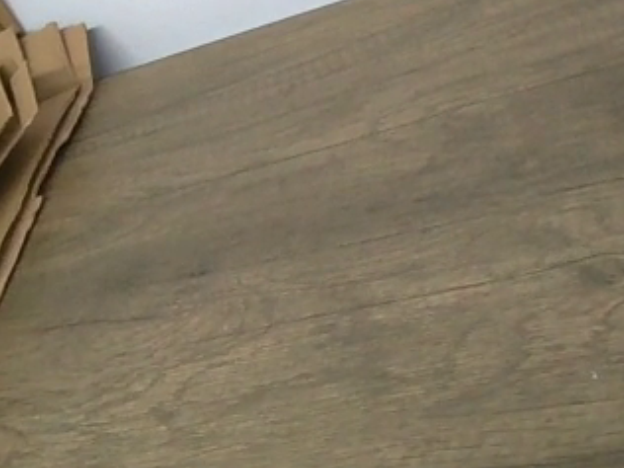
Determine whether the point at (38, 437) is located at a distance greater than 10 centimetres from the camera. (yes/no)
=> yes
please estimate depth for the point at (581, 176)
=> 34.1 centimetres from the camera.
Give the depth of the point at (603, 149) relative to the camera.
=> It's 34.8 centimetres away.
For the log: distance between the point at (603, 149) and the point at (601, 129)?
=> That's roughly 1.5 centimetres.
